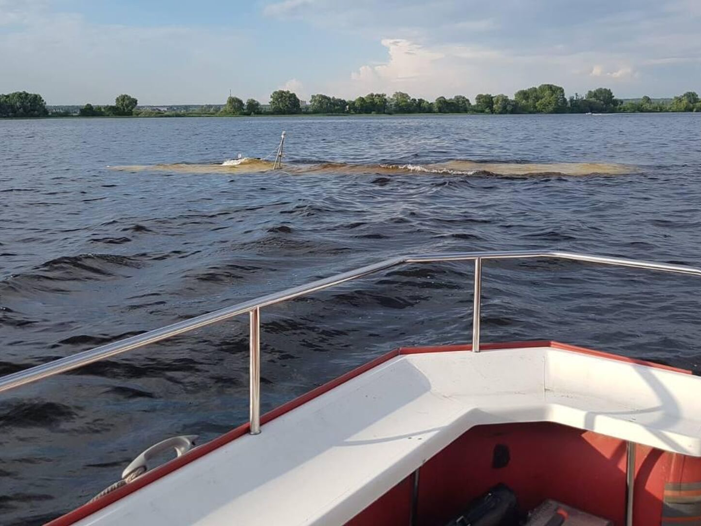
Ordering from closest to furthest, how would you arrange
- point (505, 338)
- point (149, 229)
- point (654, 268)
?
point (654, 268) < point (505, 338) < point (149, 229)

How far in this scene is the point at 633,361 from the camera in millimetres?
4138

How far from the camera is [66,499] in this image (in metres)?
6.10

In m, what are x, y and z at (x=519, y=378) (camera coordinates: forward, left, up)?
(4.03, -0.95, -0.65)

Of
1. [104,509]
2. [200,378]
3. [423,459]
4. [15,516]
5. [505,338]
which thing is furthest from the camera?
[505,338]

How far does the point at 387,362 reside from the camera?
421 centimetres

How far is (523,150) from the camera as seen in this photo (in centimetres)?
4825

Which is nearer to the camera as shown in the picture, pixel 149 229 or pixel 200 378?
pixel 200 378

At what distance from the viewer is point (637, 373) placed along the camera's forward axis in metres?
4.02

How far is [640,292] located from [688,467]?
9.39m

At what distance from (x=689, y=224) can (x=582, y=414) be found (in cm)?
1726

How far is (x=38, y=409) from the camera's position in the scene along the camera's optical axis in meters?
7.75

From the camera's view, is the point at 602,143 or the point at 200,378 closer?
the point at 200,378

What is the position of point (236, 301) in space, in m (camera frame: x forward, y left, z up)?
(11.55, 1.82, -0.62)

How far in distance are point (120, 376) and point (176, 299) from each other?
334 cm

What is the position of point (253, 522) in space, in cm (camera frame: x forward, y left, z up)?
(270, 36, -97)

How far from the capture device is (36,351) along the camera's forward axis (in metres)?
9.36

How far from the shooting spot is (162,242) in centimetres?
1707

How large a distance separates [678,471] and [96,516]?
108 inches

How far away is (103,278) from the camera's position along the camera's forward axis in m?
13.5

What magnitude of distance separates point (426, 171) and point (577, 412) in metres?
29.7

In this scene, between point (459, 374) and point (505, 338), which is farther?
point (505, 338)

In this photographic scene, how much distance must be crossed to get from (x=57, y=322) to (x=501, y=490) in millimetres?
8662
